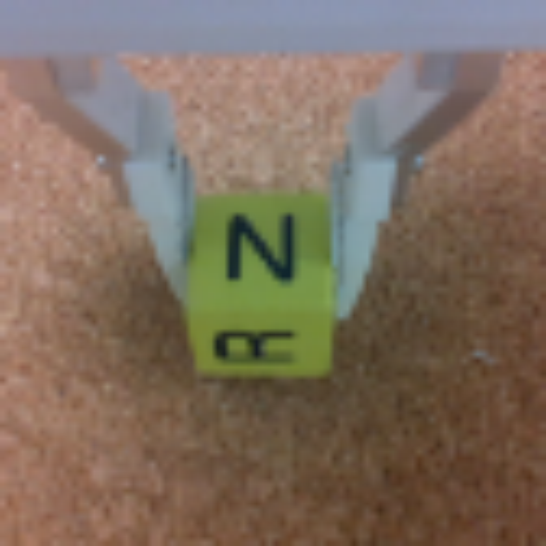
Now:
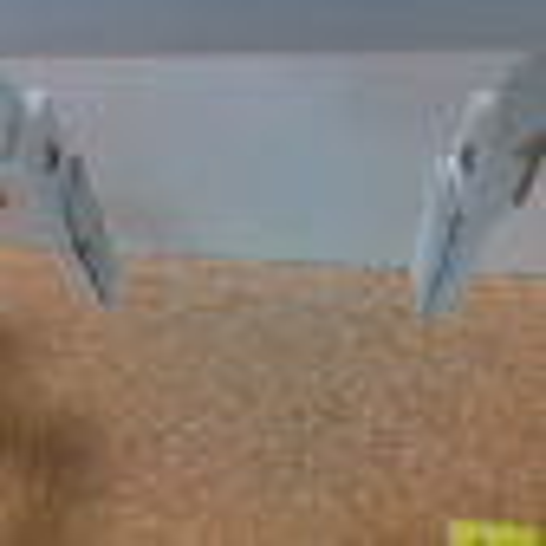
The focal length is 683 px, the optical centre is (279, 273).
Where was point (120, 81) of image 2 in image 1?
out of view
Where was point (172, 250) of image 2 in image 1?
out of view
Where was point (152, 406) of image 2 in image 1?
out of view
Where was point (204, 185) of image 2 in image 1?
out of view
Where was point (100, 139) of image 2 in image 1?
out of view
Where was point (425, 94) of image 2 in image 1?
out of view
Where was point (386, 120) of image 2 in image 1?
out of view
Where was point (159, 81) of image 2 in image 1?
out of view
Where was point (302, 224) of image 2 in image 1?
out of view
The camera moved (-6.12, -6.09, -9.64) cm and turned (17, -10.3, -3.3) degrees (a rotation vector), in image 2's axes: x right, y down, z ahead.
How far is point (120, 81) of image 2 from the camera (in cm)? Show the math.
In image 1: out of view, so can't triangulate
Estimated depth ≈ 42.9 cm
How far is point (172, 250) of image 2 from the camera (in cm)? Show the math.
In image 1: out of view, so can't triangulate
Estimated depth ≈ 48.4 cm
